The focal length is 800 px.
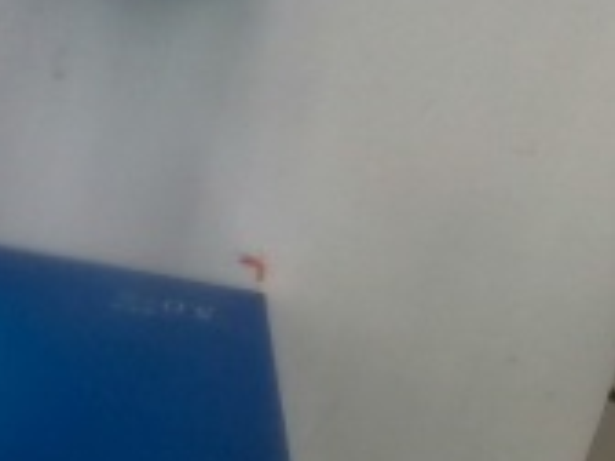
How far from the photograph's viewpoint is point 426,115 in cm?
27.3

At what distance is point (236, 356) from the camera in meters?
0.230

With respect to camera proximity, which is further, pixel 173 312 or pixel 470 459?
pixel 470 459

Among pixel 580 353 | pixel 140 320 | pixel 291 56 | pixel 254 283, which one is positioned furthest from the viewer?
pixel 580 353

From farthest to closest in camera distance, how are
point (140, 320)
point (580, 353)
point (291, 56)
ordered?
point (580, 353), point (291, 56), point (140, 320)

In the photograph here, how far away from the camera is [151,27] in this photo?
254mm

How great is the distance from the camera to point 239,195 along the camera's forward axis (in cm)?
27.3

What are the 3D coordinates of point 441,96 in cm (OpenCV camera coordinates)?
(4.4, -4.5, 27.2)

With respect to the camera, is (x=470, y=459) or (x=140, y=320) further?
(x=470, y=459)

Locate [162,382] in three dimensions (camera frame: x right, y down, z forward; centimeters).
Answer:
(-3.8, 4.0, 20.6)

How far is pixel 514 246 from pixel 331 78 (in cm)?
9.0

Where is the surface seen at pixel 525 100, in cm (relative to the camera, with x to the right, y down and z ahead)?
(7.2, -4.4, 27.6)

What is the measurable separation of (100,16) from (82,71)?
1.9cm

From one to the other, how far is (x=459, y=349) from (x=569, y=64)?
10.8 cm

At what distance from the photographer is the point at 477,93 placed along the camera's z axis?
27.3 centimetres

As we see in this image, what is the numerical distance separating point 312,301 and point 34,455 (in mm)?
140

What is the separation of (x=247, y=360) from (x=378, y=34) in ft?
0.375

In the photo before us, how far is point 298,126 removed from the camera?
0.269 metres

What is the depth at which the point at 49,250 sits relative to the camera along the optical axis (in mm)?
271

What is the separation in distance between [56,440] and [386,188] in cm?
15.0

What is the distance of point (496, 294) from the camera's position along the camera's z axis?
0.296 meters

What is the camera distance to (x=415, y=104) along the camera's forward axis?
0.891 feet

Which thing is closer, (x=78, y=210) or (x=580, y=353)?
(x=78, y=210)
